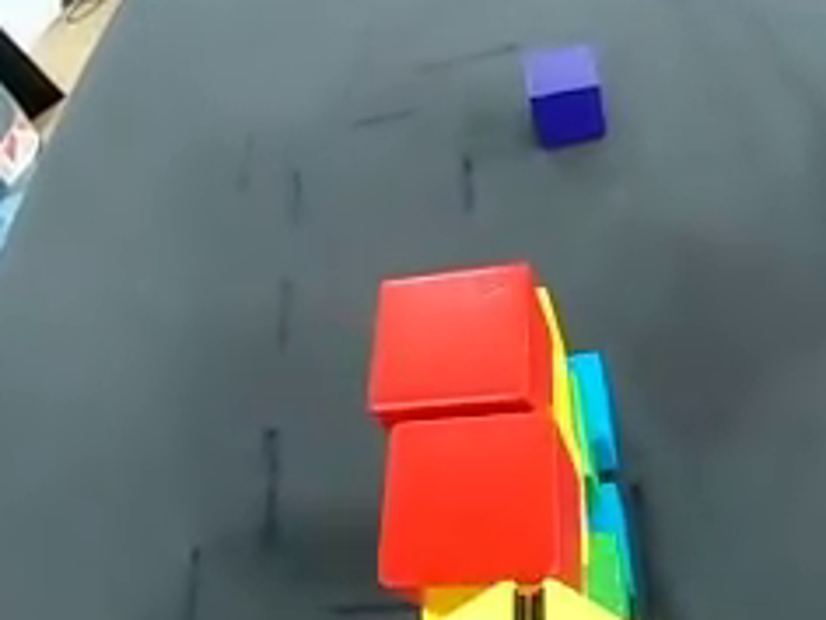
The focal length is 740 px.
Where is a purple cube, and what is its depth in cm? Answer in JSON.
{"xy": [565, 75], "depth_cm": 30.4}
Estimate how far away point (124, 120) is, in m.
0.414
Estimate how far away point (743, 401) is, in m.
0.244
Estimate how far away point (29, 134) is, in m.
1.642
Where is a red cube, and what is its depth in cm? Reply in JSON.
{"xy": [463, 348], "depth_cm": 13.5}
